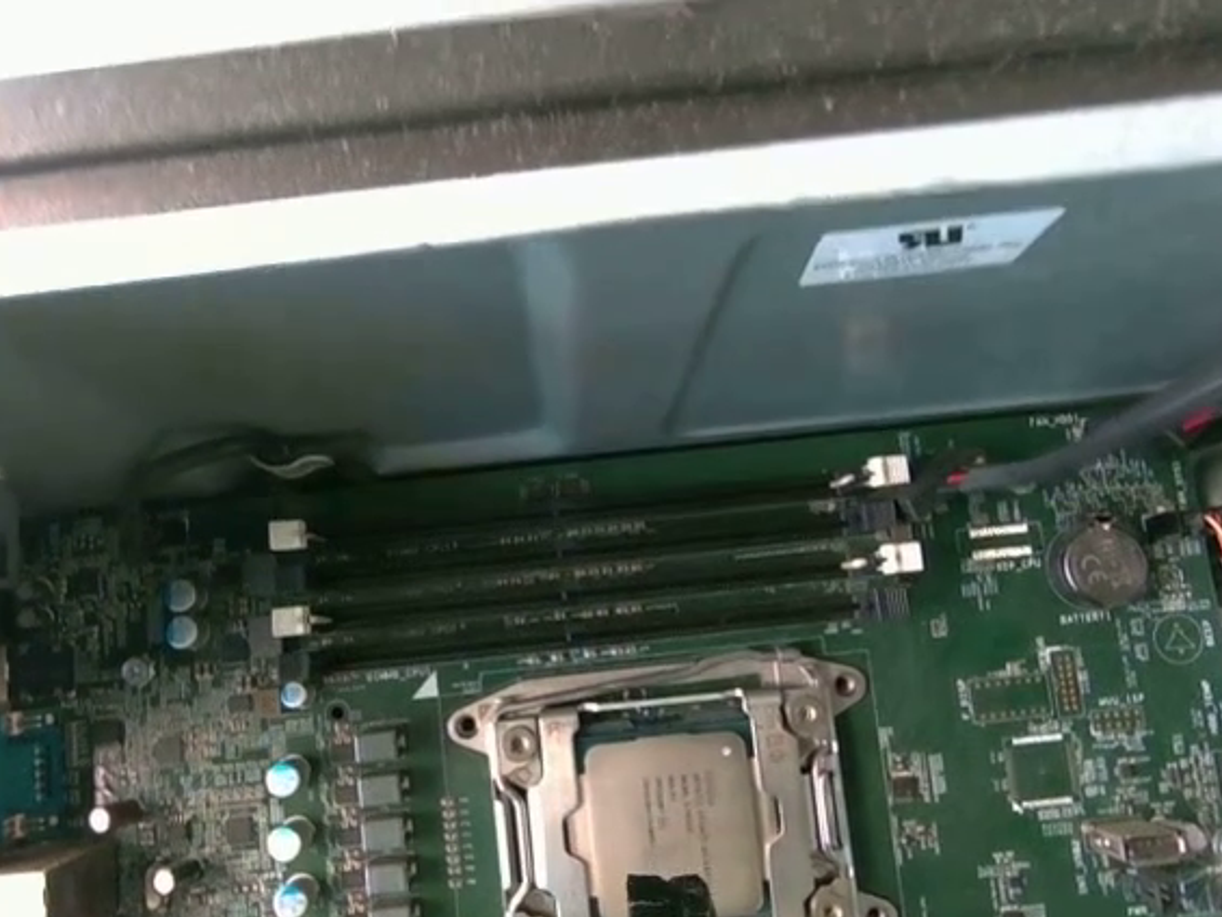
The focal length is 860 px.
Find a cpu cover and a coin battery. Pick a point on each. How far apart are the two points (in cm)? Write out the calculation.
Cpu cover: at (526, 805), depth ≈ 20.7 cm
Coin battery: at (1095, 569), depth ≈ 20.9 cm
Difference across the image ≈ 15.0 cm
Depth difference = 20.9 - 20.7 = 0.2 cm
Straight-line distance = sqrt(difference across the image^2 + depth difference^2) = sqrt(15.0^2 + 0.2^2) = 15.0 cm
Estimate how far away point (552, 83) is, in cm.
7.1
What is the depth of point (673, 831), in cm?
20.2
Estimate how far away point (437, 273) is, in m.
0.11
